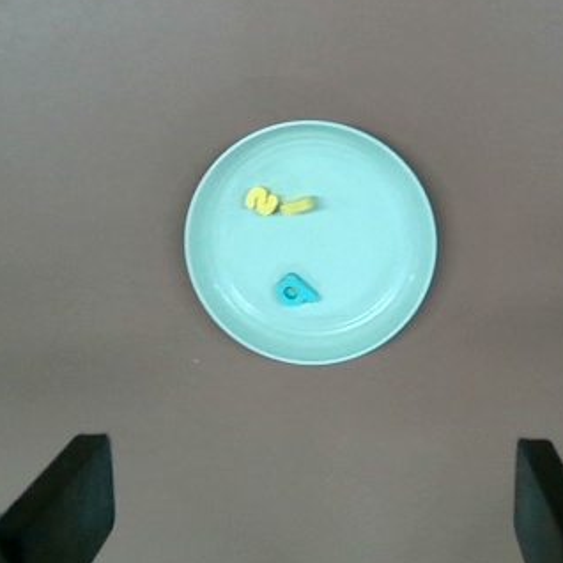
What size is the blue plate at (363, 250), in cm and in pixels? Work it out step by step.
Physical size ≈ 19.9 cm
Edge pixels: (185, 242), (436, 242)
Size in the image = 436 − 185 = 251 px
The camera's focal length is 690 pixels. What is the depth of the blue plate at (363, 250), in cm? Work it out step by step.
Depth = focal length × physical size / size in the image = 690 × 19.9 / 251 = 54.7 cm
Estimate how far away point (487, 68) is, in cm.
53.8
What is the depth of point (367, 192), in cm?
55.2
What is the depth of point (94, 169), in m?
0.560
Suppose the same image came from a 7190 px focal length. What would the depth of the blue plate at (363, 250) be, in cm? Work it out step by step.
Depth = focal length × physical size / size in the image = 7190 × 19.9 / 251 = 570.0 cm
